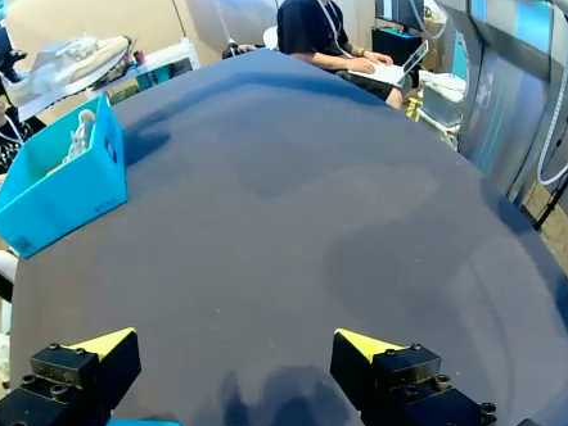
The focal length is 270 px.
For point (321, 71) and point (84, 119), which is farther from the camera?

Point (321, 71) is the more distant one.

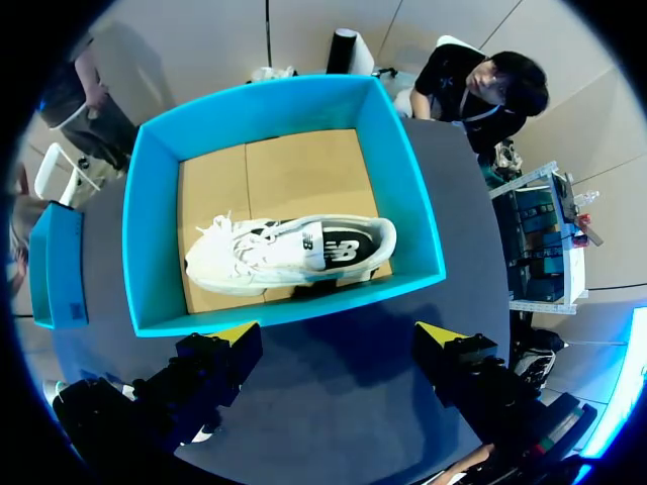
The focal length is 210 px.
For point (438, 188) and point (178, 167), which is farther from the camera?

Point (438, 188) is the more distant one.

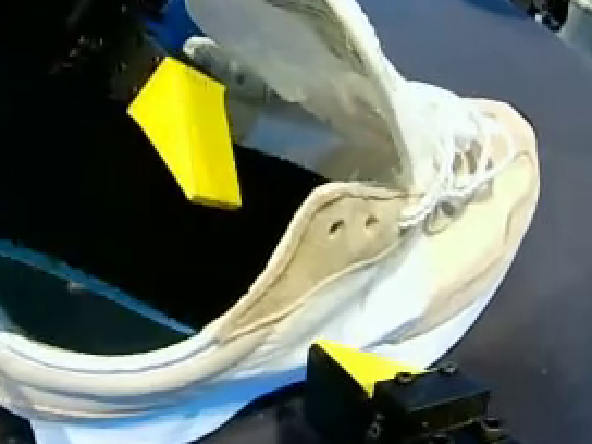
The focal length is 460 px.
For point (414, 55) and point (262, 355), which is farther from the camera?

Point (414, 55) is the more distant one.

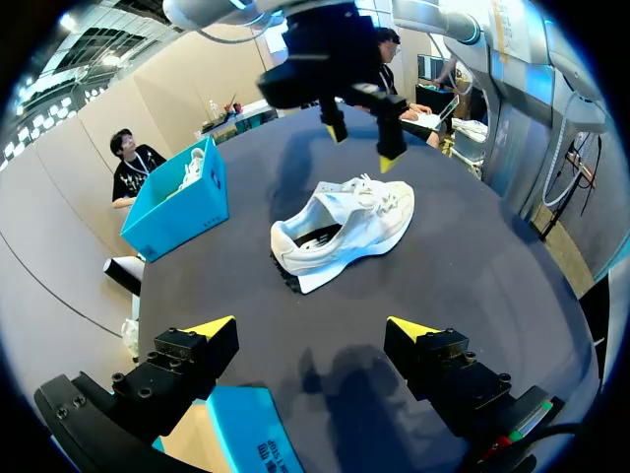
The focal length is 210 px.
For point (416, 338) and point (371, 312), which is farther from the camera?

Point (371, 312) is the more distant one.

